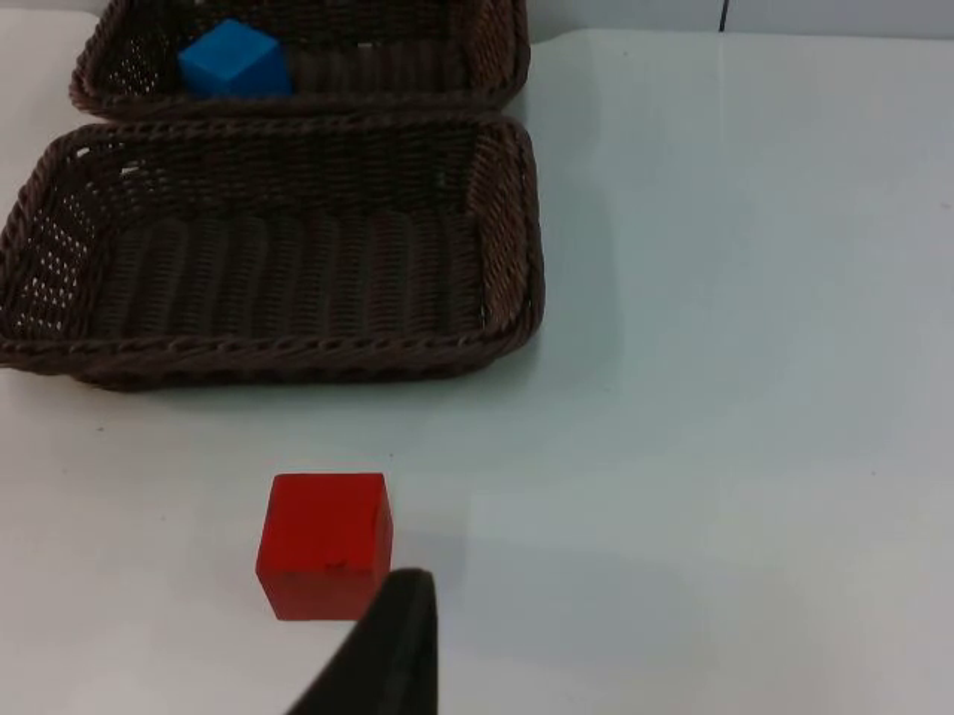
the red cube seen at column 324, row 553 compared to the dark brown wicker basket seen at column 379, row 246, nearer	red cube
